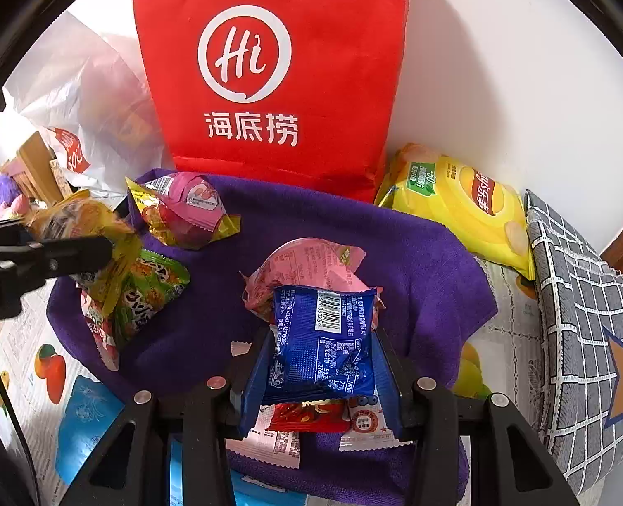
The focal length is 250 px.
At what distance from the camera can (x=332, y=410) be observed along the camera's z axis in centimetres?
12.1

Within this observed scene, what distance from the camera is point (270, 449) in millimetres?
111

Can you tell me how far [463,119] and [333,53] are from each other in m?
0.179

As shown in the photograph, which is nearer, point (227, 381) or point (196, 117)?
point (227, 381)

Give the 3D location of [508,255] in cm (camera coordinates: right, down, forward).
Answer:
(19.0, -0.1, 19.4)

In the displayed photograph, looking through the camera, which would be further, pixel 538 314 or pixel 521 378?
pixel 538 314

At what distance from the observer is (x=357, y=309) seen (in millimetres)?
122

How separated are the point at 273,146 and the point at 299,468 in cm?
22.9

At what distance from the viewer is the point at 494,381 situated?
14.1 cm

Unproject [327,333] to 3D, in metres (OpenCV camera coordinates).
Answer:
(0.007, 0.036, 0.110)

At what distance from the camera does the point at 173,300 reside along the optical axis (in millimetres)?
184

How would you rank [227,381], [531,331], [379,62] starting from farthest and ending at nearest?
[531,331], [379,62], [227,381]

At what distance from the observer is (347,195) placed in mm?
212

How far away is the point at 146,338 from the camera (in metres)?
0.164

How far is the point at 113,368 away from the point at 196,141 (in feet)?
0.715

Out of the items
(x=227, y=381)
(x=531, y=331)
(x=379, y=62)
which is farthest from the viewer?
(x=531, y=331)

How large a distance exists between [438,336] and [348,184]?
0.136 metres

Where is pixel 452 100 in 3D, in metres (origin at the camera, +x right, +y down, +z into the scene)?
(0.147, -0.166, 0.206)

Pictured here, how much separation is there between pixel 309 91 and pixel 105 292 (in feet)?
0.624

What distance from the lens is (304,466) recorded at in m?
0.106

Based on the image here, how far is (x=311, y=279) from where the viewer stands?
0.141 metres

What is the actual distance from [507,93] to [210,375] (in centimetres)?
37.5
